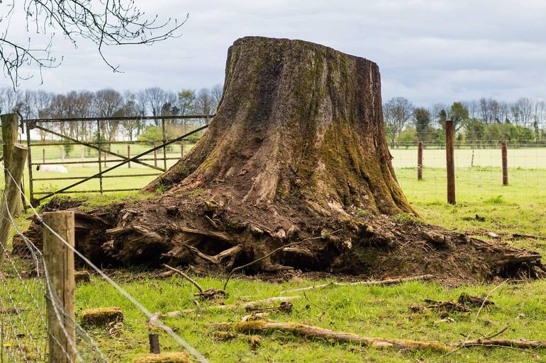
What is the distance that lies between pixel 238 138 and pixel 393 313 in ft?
13.3

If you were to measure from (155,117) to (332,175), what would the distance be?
7684 mm

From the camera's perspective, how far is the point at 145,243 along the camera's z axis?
720 centimetres

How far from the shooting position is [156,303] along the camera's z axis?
5961 millimetres

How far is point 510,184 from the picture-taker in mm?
22500

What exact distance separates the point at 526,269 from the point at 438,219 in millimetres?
4382

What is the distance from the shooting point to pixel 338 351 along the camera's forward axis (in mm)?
4684

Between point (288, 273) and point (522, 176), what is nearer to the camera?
point (288, 273)

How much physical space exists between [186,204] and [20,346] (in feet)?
11.3

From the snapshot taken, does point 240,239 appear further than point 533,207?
No

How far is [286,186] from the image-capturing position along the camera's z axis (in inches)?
325

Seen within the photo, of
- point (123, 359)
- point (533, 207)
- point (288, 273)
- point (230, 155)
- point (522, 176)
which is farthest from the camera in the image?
point (522, 176)

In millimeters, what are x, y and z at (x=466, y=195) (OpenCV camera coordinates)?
(5737, 421, 17781)

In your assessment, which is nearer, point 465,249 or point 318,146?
point 465,249

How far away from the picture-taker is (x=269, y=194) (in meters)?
7.99

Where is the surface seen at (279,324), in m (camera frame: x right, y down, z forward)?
(0.06, 1.22, 5.10)

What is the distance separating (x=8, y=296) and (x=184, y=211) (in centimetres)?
222

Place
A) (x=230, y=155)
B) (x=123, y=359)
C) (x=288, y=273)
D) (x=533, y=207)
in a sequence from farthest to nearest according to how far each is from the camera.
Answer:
(x=533, y=207) > (x=230, y=155) > (x=288, y=273) > (x=123, y=359)

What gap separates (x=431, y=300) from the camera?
5973 millimetres

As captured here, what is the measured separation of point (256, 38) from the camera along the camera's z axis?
30.9ft

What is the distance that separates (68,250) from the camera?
3000mm

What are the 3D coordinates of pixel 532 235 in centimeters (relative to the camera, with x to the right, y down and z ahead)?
(433, 91, 998)

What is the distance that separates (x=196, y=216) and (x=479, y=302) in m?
3.46
